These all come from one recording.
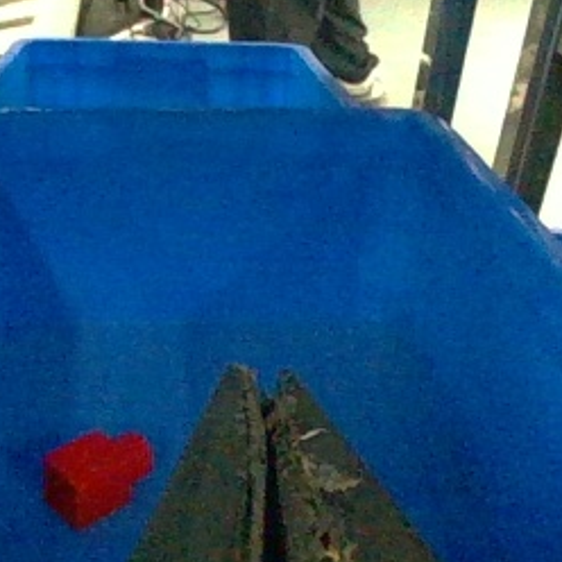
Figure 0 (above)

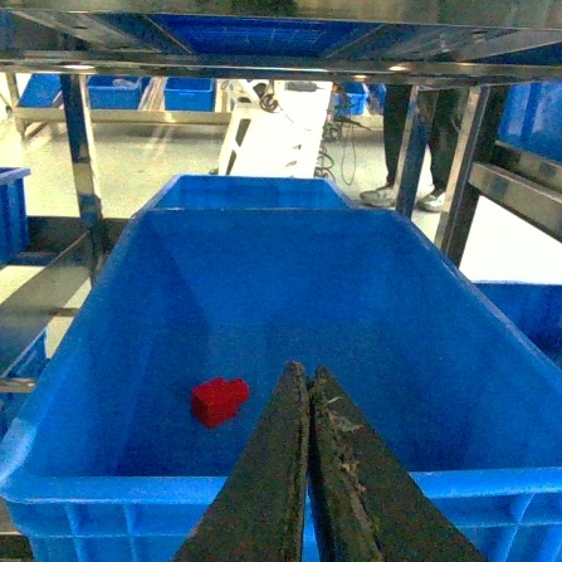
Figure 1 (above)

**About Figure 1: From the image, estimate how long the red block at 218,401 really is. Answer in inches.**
2.5 inches

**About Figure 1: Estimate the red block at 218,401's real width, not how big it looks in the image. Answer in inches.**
1.7 inches

